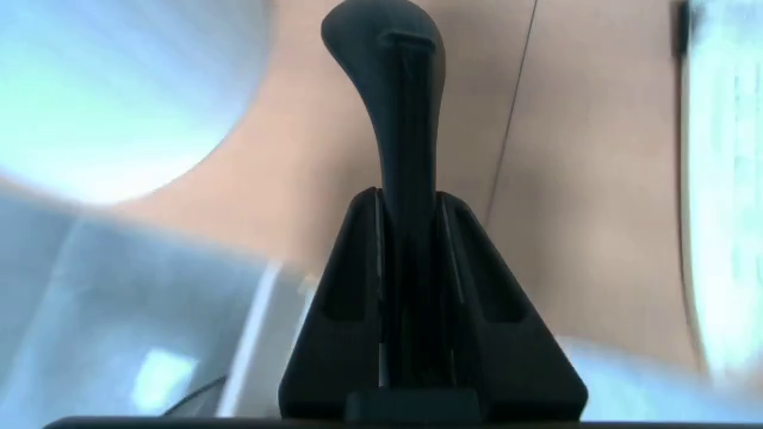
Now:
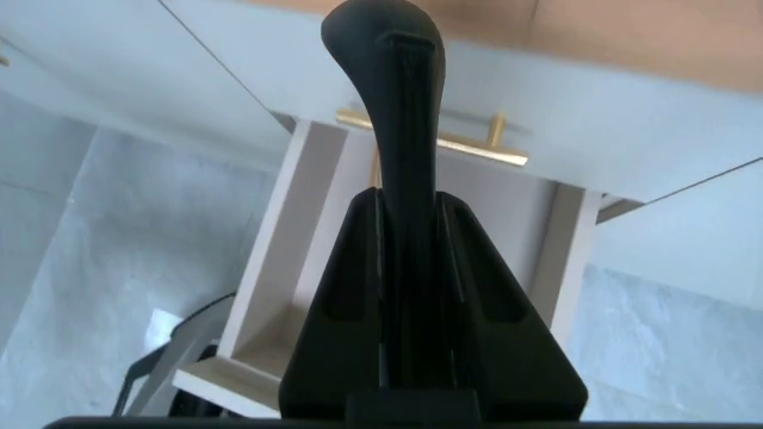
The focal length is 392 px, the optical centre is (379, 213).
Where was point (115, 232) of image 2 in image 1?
[100, 307]
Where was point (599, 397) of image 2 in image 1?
out of view
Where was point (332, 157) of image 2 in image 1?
hidden
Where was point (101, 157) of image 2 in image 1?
[88, 230]
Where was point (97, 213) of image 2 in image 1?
[83, 287]
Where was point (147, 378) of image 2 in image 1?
out of view
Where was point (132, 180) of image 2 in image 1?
[119, 253]
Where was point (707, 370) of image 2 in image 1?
out of view
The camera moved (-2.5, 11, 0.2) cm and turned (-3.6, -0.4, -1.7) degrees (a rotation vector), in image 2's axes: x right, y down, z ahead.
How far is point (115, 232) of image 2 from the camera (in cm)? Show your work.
In image 1: (100, 307)
Lens distortion: small
Without the rotation = (100, 307) rotated by (3.6, 0.4, 1.7) degrees = (105, 273)
Disparity in y = 273 - 232 = 41 px
Pixels from centre = 273 - 213 = 60 px
Depth = (focal length × move down - pixels from centre × move ahead) / disparity = (392 × 11 - 60 × 0.2) / 41 = (4312 - 12) / 41 = 4300 / 41 = 104.9 cm
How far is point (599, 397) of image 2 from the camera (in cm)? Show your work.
In image 1: out of view, so can't triangulate
Estimated depth ≈ 79.2 cm
